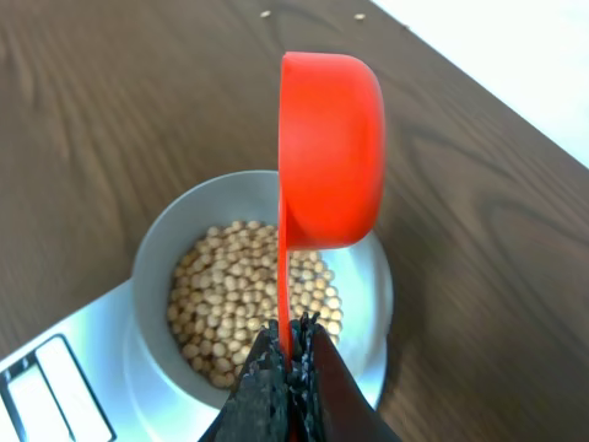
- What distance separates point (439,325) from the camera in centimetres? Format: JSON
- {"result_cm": 27.0}
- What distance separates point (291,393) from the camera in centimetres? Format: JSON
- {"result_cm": 7.1}
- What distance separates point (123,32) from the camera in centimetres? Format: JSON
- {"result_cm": 37.5}
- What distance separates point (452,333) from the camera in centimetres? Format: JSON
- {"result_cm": 26.9}
